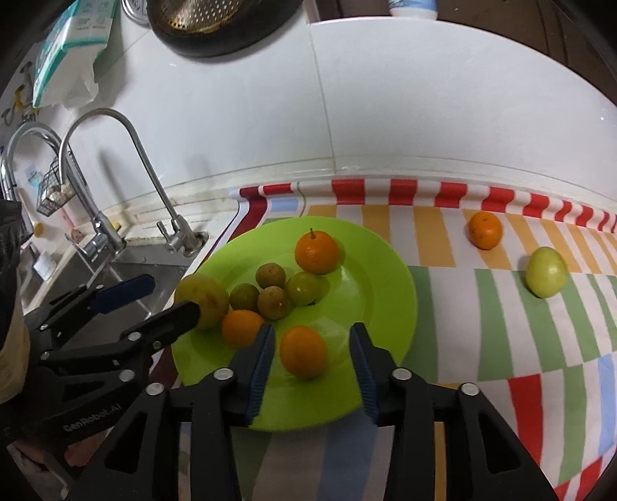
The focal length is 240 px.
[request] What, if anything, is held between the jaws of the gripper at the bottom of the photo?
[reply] Nothing, its jaws are open and empty.
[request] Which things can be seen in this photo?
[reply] There is a green plate of fruit, more fruit on a striped tablecloth, a sink with faucets, a hanging pan and black robot grippers.
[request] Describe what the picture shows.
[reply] Black robot grippers reach over a kitchen table with a colourful striped cloth, where oranges and other round fruits sit on and beside a green plate, with a sink to the left.
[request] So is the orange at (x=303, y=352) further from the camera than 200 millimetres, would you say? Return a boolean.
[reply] False
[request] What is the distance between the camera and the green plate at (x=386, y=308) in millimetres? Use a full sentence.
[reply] From the viewpoint of this photo, the green plate at (x=386, y=308) is 177 millimetres away.
